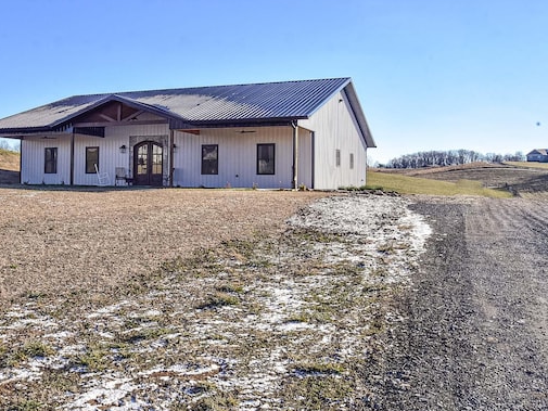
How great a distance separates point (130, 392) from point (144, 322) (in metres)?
1.37

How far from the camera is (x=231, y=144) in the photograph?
19.8 m

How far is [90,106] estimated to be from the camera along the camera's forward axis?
1895cm

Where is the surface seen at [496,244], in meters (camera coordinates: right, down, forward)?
(3.55, 0.62, 8.00)

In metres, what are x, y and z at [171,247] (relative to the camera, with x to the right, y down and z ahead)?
(-1.57, 0.65, 7.49)

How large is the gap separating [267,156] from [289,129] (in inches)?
53.6

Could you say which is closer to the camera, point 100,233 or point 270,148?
point 100,233

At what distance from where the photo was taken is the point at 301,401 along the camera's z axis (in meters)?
3.14

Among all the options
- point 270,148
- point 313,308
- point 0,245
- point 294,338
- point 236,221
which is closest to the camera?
point 294,338

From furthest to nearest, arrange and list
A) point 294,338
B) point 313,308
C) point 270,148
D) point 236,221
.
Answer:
1. point 270,148
2. point 236,221
3. point 313,308
4. point 294,338

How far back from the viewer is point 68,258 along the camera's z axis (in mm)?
6704

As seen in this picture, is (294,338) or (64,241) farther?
(64,241)

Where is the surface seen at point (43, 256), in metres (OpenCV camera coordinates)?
(-3.25, 0.72, 6.78)

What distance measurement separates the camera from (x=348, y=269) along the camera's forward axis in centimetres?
647

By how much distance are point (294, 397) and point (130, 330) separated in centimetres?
183

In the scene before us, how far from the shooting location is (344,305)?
509 centimetres

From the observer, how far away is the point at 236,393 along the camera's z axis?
323cm

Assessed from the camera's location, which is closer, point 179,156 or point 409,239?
point 409,239

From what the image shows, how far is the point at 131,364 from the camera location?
11.9 ft

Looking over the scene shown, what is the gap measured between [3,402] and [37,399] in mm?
199

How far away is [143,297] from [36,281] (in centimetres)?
143

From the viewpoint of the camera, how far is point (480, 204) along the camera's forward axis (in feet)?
44.5

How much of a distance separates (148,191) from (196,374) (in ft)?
41.5
